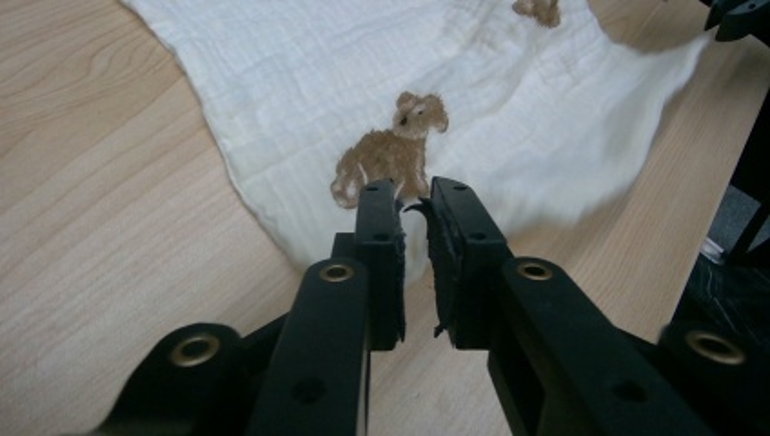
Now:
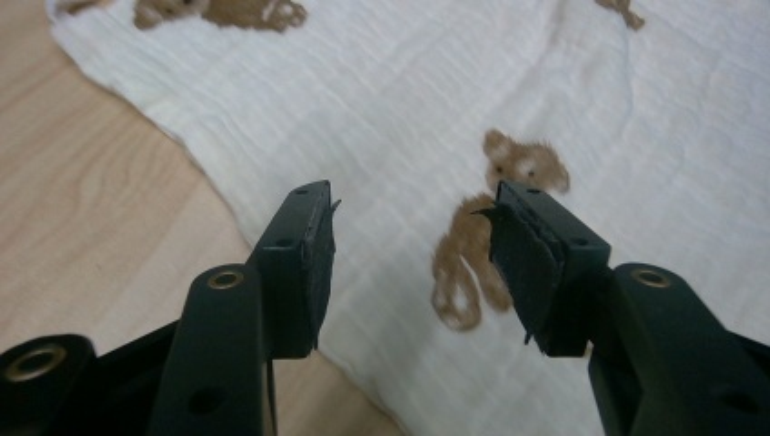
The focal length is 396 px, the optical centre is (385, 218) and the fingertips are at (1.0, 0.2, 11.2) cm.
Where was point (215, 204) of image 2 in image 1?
[189, 92]
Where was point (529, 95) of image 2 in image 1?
[440, 73]
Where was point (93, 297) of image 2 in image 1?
[93, 129]
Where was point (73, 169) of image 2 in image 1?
[89, 48]
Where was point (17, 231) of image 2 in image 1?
[39, 80]
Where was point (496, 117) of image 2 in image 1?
[412, 86]
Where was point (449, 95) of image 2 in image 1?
[381, 64]
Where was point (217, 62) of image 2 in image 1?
[214, 6]
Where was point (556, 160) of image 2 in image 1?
[441, 108]
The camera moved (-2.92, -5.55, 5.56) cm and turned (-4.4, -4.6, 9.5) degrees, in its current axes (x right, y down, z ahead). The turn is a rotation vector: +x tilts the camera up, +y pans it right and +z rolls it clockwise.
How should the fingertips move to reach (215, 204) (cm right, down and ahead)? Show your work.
Same point in image 1: (189, 92)
Lens distortion: small
Corrected for the turn = (189, 92) rotated by (4.4, 4.6, -9.5) degrees = (203, 95)
Parallax in y = 95 - 204 = -109 px
Pixels from centre = 95 - 218 = -123 px
Depth = (focal length * move down - pixels from centre * move ahead) / parallax = (396 * (-5.55) - (-123) * 5.56) / (-109) = (-2197.8 - (-683.88)) / (-109) = -1513.92 / (-109) = 13.9 cm
Right of the camera = (x - centre x) * depth / focal length = (215 - 385) * 13.9 / 396 = -6.0 cm
Down from the camera = (y - centre y) * depth / focal length = (204 - 218) * 13.9 / 396 = -0.5 cm
From the fingertips = (right, down, depth) - fingertips = (-6.0, -0.5, 13.9) - (1.0, 0.2, 11.2) = (-7.0, -0.7, 2.7) cm
Would the fingertips close on that exact spot? no
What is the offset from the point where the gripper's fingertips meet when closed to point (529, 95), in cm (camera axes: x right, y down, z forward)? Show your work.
Same point in image 1: (440, 73)
Lens distortion: small
Corrected for the turn = (440, 73) rotated by (4.4, 4.6, -9.5) degrees = (446, 25)
Parallax in x = 446 - 529 = -83 px
Pixels from centre = 446 - 385 = 61 px
Depth = (focal length * move right - pixels from centre * move ahead) / parallax = (396 * (-2.92) - 61 * 5.56) / (-83) = (-1156.32 - 339.16) / (-83) = -1495.48 / (-83) = 18.0 cm
Right of the camera = (x - centre x) * depth / focal length = (529 - 385) * 18.0 / 396 = 6.5 cm
Down from the camera = (y - centre y) * depth / focal length = (95 - 218) * 18.0 / 396 = -5.6 cm
From the fingertips = (right, down, depth) - fingertips = (6.5, -5.6, 18.0) - (1.0, 0.2, 11.2) = (5.5, -5.8, 6.8) cm
Would the fingertips close on that exact spot? no
